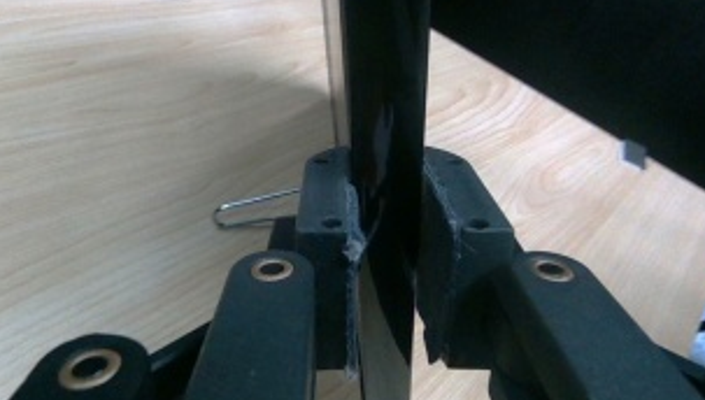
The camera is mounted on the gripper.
**Question:** What's the difference between how far the surface at (259,22) is and how far the surface at (324,303) is from the camera?
A) 86.3 centimeters
B) 39.4 centimeters
C) 188.9 centimeters
D) 18.0 centimeters
**Answer:** B

**Question:** The surface at (243,233) is how far from the camera?
A) 27.4 centimeters
B) 38.7 centimeters
C) 54.6 centimeters
D) 19.5 centimeters
**Answer:** A

**Question:** How far does the surface at (324,303) sit from the surface at (245,329)? Give it in cm.
**Answer:** 2.3 centimeters

**Question:** Relative to the surface at (191,54), how far back does the surface at (671,119) sit?
A) 72.2 centimeters
B) 49.3 centimeters
C) 33.7 centimeters
**Answer:** A

**Question:** Can you tell how far the surface at (177,312) is from the camera?
A) 22.9 centimeters
B) 48.6 centimeters
C) 103.3 centimeters
**Answer:** A

